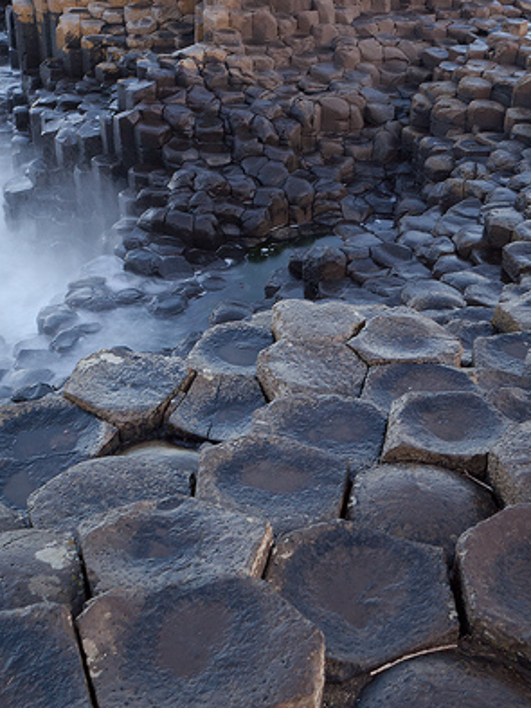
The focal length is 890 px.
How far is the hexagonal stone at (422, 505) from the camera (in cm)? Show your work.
Opposite edges: (354, 478), (476, 524)
True size ≈ 34.1 cm
Size in the image = sqrt((476 - 354)^2 + (524 - 478)^2) = 130 px
Distance = focal length * true size / size in the image = 890 * 34.1 / 130 = 233.5 cm
